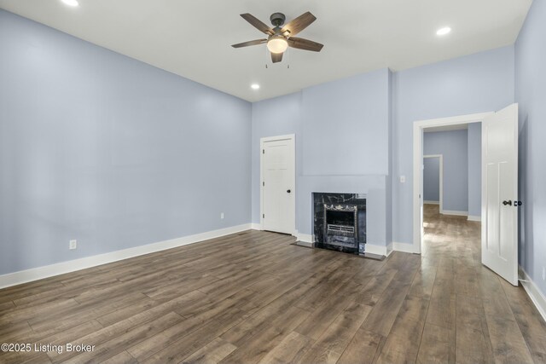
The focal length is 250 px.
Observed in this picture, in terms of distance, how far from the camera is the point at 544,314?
2.23 meters

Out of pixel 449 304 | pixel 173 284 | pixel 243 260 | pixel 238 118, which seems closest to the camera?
pixel 449 304

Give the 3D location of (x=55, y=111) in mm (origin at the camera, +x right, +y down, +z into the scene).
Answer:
(-2783, -904, 3242)

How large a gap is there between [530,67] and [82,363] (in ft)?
16.2

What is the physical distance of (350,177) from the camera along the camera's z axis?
14.7 ft

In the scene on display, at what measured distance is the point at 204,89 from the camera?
203 inches

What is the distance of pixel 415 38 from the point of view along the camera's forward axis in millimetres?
3414

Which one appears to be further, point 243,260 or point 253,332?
point 243,260

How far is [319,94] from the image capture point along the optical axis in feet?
16.4

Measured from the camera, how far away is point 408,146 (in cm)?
434

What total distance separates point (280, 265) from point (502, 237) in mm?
2799

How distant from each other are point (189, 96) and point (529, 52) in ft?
16.1

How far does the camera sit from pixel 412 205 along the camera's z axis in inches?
167

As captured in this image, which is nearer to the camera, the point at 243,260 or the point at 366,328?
the point at 366,328

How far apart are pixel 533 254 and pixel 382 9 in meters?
3.08

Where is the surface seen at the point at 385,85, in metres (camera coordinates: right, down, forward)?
(1.88, -1.62, 4.27)

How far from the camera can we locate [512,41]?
11.5 feet

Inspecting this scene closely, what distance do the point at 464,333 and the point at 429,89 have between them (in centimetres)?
363

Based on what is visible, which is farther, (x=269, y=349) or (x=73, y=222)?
(x=73, y=222)

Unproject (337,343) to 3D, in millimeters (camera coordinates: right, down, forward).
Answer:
(482, 1208, 1902)

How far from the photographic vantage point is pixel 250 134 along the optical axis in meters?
6.24

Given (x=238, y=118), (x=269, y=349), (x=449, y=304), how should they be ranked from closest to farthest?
1. (x=269, y=349)
2. (x=449, y=304)
3. (x=238, y=118)

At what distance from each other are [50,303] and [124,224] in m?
1.47
